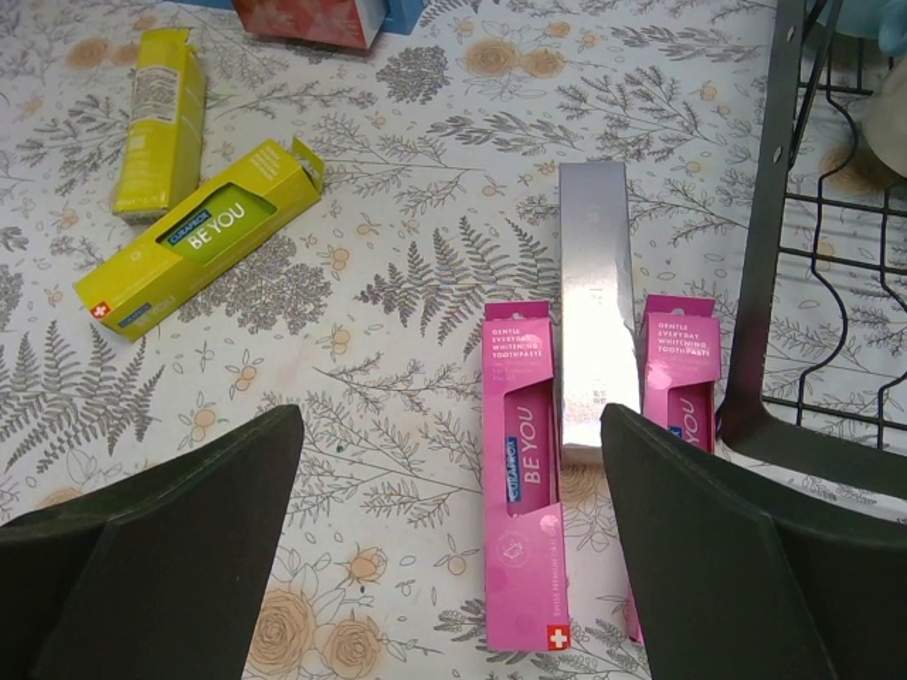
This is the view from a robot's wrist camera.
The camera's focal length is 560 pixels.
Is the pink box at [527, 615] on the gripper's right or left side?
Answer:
Right.
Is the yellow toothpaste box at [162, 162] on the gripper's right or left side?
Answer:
Left.
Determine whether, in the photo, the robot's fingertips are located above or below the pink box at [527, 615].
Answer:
Above.
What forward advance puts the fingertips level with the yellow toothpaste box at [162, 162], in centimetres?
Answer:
Approx. 25.1 cm.
